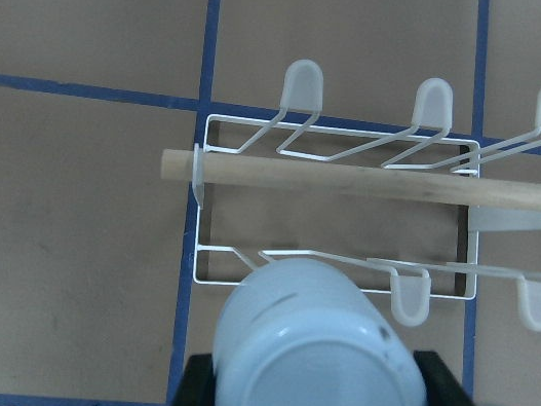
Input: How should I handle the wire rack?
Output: Gently, by its frame
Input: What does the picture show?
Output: A gripper holds a smooth, pale rounded object near a white wire rack with rounded hook tips and a wooden rod, over a brown surface with blue lines.
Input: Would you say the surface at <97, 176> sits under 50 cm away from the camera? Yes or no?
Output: yes
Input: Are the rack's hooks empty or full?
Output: The visible hooks are empty
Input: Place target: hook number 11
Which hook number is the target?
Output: The target is hook number 11.
